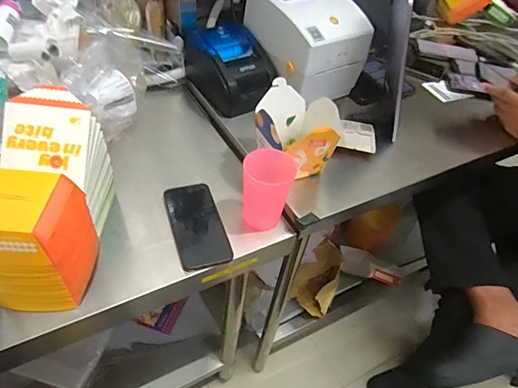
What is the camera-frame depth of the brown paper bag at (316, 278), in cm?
122.8
